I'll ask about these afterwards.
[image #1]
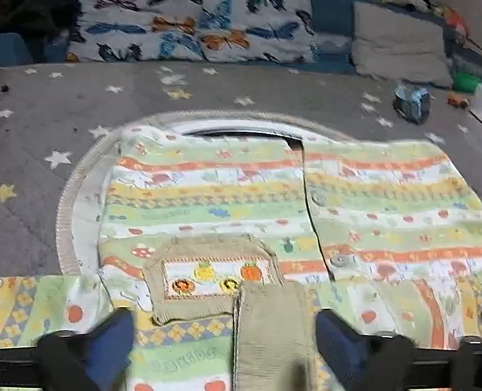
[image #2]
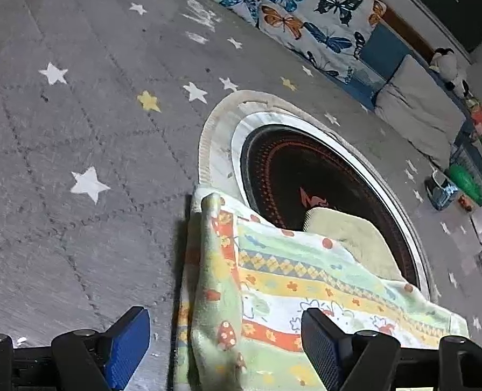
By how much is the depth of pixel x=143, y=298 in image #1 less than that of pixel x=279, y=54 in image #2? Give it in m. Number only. 0.36
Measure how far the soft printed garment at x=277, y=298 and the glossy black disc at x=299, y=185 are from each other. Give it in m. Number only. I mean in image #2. 0.16
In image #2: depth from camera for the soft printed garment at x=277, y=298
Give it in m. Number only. 0.23
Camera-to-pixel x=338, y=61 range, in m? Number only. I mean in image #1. 1.99
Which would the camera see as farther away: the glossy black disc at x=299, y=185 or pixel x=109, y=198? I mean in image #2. glossy black disc at x=299, y=185
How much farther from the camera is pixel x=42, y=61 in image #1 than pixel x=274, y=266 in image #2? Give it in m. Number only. 1.23
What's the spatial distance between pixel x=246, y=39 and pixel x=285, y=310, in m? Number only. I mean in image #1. 1.76
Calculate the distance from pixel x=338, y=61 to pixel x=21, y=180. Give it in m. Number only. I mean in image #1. 1.96
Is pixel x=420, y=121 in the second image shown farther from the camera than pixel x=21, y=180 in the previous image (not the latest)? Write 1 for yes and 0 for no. 1
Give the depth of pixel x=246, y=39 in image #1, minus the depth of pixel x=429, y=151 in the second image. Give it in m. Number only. -0.30
